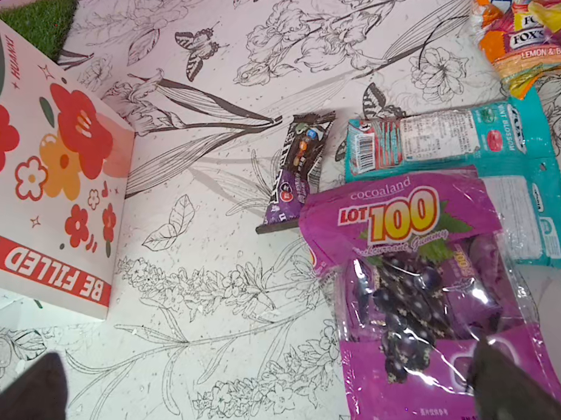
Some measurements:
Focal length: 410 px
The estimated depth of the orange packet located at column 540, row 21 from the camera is 33.5 centimetres.
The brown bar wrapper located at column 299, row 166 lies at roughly 38.6 centimetres from the camera.
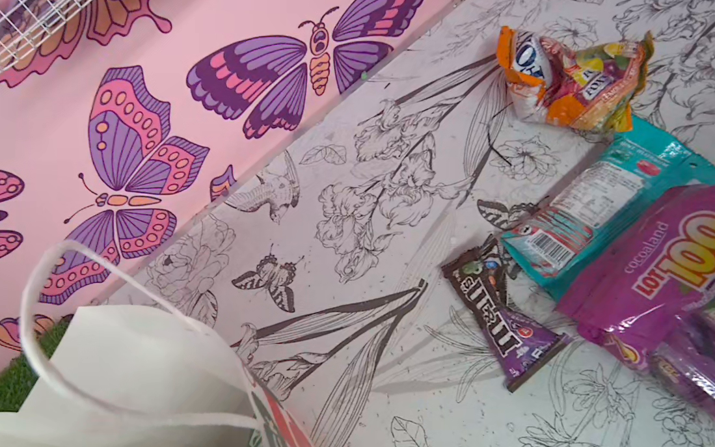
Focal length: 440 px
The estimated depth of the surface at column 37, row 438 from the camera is 21.0 centimetres.
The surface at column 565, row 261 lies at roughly 40.9 centimetres from the camera.
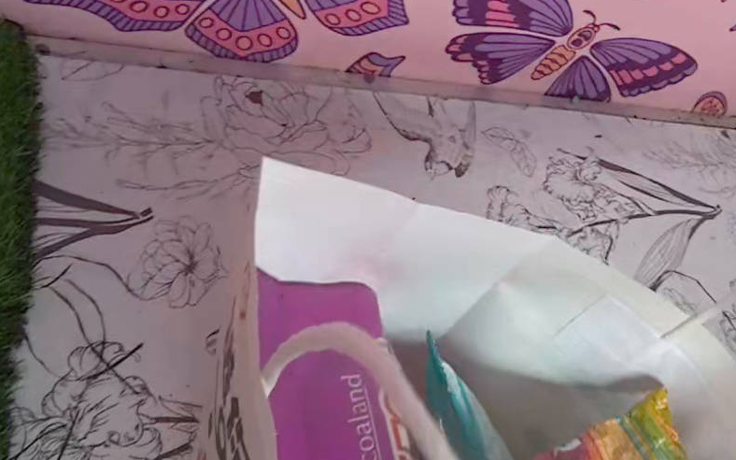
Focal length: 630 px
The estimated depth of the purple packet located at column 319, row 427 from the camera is 23.8 centimetres.
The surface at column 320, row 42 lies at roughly 60.1 centimetres from the camera.
